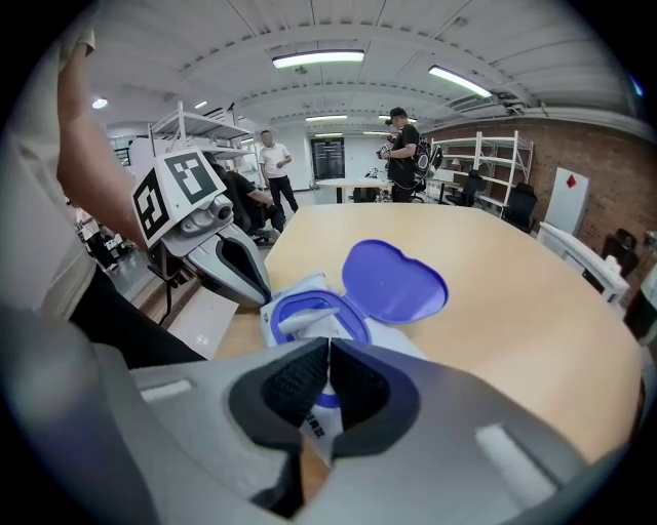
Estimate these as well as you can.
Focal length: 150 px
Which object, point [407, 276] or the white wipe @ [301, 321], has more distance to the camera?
Point [407, 276].

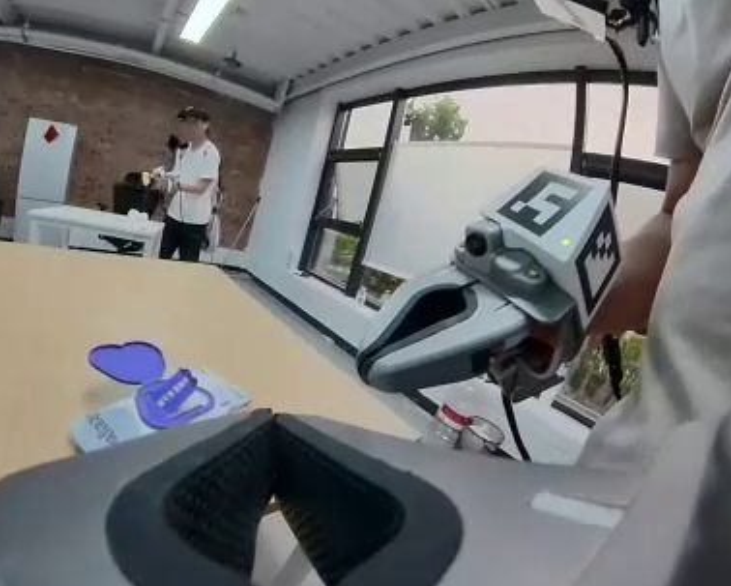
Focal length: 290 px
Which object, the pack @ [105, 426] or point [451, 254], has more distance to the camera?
Point [451, 254].

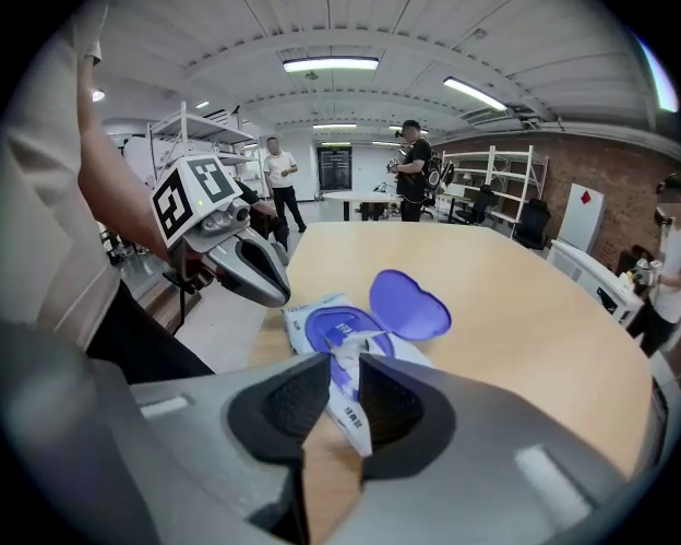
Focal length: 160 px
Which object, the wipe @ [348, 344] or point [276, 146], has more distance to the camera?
Point [276, 146].

